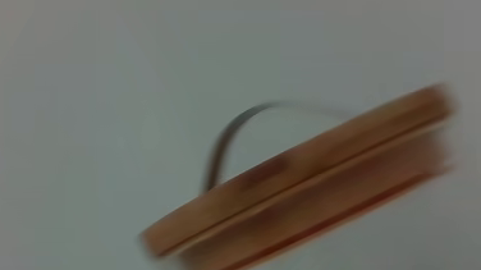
how wide would u say the wooden lid is
(1) 101 mm
(2) 48 mm
(3) 33 mm
(4) 70 mm
Answer: 3
Could you estimate how far the wooden lid is from the camera?
(1) 286 mm
(2) 199 mm
Answer: 1
Give me a length estimate for the wooden lid.
(1) 73 mm
(2) 197 mm
(3) 324 mm
(4) 119 mm
Answer: 4
